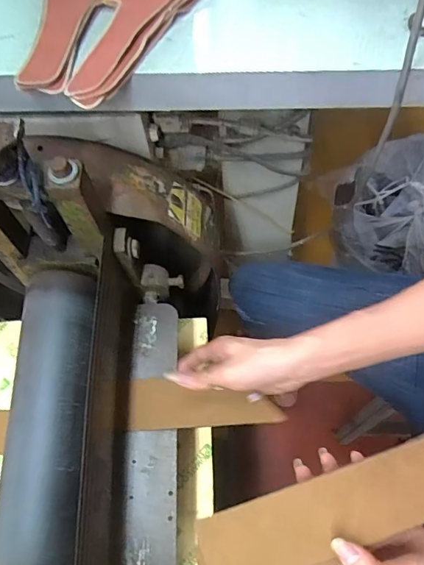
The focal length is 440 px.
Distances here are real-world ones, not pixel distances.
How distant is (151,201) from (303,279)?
0.233 m

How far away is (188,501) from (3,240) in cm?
33.6

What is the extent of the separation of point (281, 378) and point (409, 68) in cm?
28.5

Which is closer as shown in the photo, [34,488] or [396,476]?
[396,476]

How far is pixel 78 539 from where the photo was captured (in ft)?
1.030

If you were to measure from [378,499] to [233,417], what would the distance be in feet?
0.526

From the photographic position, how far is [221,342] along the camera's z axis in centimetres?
43.2

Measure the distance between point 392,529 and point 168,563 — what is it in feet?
0.690

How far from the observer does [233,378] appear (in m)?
0.396

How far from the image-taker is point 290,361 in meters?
0.383

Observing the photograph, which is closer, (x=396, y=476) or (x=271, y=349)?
(x=396, y=476)

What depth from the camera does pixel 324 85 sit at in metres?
0.425

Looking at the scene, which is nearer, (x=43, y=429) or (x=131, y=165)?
(x=43, y=429)

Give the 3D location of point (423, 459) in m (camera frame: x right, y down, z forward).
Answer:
(0.163, 0.136, 0.317)

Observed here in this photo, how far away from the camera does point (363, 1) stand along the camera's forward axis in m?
0.474

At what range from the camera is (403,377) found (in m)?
0.482

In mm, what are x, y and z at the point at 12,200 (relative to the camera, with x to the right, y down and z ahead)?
(-163, -63, 387)

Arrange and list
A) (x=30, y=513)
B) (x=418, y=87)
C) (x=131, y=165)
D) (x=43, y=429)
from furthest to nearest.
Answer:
(x=131, y=165), (x=418, y=87), (x=43, y=429), (x=30, y=513)

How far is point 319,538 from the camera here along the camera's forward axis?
290 millimetres

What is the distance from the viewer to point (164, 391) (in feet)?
1.490

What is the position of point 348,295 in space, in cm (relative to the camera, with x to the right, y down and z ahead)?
(16.6, 1.9, 53.8)

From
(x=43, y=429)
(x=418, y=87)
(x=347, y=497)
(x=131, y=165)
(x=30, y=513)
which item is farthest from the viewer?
(x=131, y=165)

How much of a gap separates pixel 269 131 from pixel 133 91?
0.204 m
